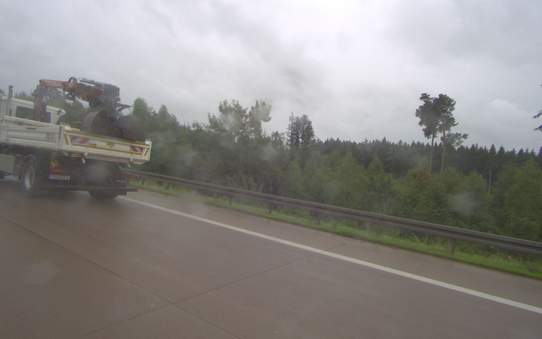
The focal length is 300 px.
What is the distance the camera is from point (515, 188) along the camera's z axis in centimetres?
3586

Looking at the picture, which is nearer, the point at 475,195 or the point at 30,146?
the point at 30,146

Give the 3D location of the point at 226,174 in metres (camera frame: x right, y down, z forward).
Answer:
(-4.77, 0.56, 32.84)

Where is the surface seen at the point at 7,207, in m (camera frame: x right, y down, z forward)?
(-5.73, 0.80, 6.62)

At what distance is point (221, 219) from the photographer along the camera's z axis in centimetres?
864

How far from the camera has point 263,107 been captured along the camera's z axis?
3442cm

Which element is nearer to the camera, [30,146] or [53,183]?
[53,183]

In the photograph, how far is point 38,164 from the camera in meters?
8.03

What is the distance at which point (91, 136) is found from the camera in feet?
22.9

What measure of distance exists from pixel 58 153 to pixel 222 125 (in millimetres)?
28195

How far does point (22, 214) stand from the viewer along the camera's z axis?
20.3ft

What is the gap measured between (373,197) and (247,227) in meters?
25.7

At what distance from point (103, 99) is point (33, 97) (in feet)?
11.3

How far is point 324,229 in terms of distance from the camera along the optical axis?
380 inches

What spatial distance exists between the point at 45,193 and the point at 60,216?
126cm

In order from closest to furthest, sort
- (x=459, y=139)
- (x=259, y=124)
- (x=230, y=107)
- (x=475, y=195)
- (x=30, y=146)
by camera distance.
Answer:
(x=30, y=146), (x=259, y=124), (x=230, y=107), (x=459, y=139), (x=475, y=195)

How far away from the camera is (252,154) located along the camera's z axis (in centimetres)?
3353

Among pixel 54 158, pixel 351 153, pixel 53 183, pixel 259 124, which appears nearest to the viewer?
pixel 54 158

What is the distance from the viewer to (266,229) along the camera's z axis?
27.7ft

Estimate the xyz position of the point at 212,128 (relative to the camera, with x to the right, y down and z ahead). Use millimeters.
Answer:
(-6297, -4294, 33013)

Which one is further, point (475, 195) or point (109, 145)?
point (475, 195)

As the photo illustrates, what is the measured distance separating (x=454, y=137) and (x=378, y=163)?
1514cm

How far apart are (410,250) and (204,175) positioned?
3449 cm
